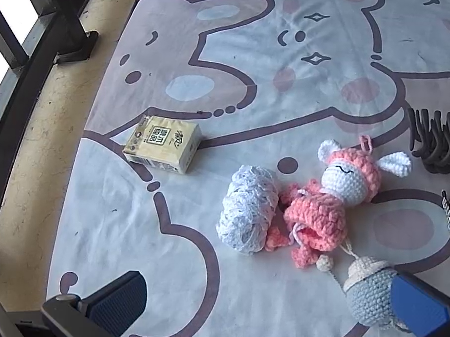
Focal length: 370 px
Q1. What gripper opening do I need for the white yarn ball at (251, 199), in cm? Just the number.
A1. 4.8

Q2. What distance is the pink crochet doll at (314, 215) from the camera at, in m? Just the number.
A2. 0.302

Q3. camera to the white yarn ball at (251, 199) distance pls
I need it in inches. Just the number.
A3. 12.9

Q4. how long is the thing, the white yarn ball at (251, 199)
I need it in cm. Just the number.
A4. 8.1

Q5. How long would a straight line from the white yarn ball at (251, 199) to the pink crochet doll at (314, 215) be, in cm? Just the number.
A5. 6.0

